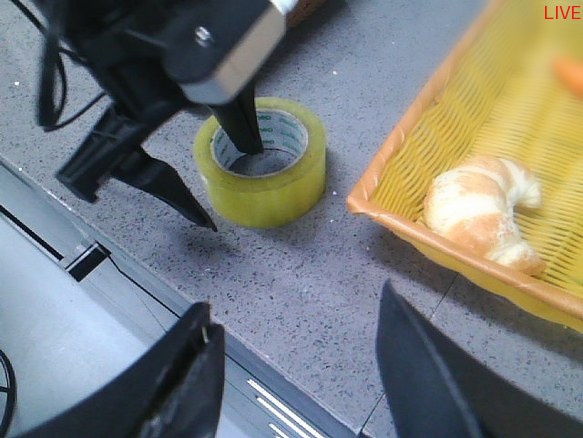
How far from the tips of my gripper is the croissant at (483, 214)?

about 8.5 inches

